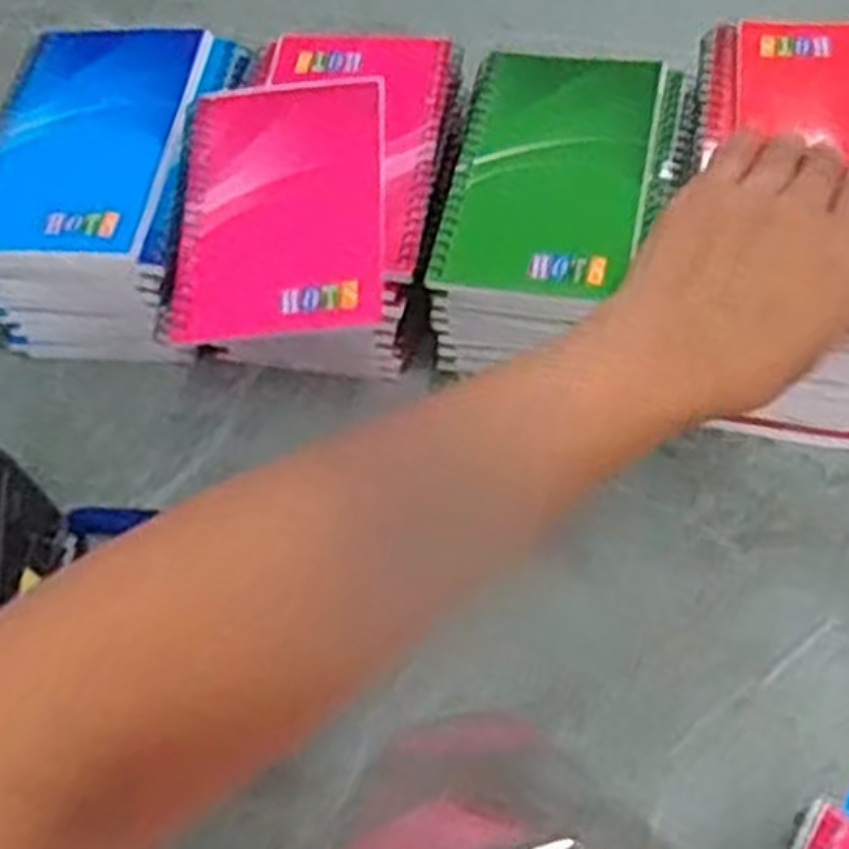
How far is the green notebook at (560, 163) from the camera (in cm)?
50.5
